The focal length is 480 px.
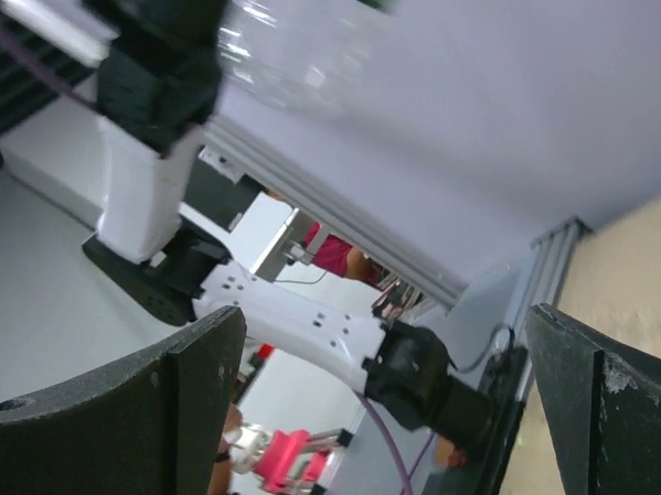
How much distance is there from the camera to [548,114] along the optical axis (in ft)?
1.629

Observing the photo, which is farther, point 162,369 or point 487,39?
point 487,39

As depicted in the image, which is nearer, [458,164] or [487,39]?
[487,39]

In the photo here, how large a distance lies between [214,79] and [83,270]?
2.747m

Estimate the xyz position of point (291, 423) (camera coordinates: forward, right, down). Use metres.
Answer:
(2.434, -0.190, 0.897)

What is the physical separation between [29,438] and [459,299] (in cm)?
81.0

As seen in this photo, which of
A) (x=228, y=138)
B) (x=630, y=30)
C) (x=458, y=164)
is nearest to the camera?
(x=630, y=30)

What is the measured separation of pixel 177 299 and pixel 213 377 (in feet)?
1.278

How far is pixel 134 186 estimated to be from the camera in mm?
407

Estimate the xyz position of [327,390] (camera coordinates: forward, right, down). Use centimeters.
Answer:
(251.8, -1.2, 75.8)

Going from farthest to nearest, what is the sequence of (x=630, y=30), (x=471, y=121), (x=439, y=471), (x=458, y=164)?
(x=458, y=164)
(x=471, y=121)
(x=439, y=471)
(x=630, y=30)

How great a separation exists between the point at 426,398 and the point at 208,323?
36.6 centimetres

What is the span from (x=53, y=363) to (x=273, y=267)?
70.15 inches

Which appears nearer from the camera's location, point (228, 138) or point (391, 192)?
point (391, 192)

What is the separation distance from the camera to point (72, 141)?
282.6 centimetres

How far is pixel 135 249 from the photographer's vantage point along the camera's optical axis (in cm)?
47.8

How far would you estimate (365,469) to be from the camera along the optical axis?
73.7 cm

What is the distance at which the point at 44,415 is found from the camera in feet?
0.229

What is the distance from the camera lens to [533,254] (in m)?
0.652

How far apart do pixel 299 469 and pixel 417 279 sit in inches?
20.20

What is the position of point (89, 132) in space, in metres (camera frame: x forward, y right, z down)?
(2.876, -1.344, -0.645)

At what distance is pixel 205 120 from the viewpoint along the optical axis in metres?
0.383

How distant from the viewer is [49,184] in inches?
110.50
